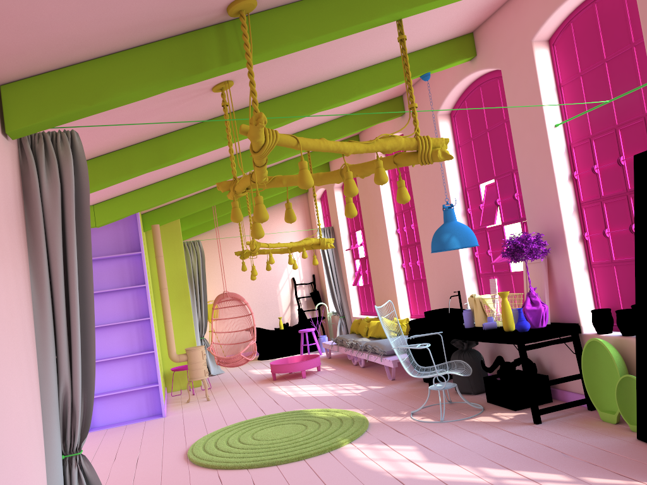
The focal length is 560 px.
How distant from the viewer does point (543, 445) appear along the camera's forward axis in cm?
450

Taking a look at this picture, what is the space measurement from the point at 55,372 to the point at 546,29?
512 centimetres

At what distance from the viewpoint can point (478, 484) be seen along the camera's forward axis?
12.8ft

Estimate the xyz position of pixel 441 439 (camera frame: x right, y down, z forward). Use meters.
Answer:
(1.06, 1.71, 5.03)

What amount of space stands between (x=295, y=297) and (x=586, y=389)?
9322mm

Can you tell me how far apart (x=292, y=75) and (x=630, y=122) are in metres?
2.98

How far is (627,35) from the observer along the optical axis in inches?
184

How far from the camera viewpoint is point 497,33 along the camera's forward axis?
5.98 metres

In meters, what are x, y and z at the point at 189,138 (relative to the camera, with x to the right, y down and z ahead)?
(-1.31, -1.07, 5.45)

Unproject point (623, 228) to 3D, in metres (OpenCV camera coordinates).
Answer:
(2.66, -0.18, 4.96)

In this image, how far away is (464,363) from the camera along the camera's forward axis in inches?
258

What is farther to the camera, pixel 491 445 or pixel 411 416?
pixel 411 416

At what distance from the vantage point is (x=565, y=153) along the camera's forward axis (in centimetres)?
547

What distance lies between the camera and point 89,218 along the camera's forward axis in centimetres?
354

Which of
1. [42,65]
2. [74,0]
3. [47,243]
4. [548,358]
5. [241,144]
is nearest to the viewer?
[74,0]

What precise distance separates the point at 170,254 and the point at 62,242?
6.69 meters

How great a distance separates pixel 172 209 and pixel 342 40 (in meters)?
5.32

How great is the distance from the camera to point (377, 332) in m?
9.34

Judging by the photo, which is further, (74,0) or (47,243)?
(47,243)

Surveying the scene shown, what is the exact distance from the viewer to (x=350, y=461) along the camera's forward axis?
4.81 metres

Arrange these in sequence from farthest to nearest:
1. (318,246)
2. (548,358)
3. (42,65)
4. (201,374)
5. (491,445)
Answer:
1. (318,246)
2. (201,374)
3. (548,358)
4. (491,445)
5. (42,65)

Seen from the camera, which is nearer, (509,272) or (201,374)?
(509,272)

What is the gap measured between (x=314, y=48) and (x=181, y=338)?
6738 millimetres
